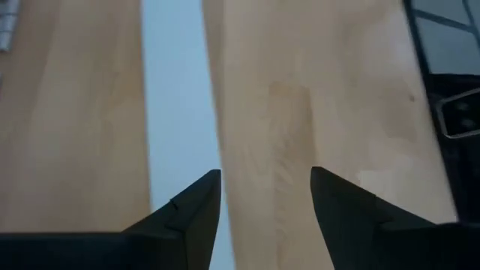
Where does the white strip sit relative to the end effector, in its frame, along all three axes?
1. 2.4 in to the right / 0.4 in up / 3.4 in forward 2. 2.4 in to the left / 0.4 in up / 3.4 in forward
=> 2
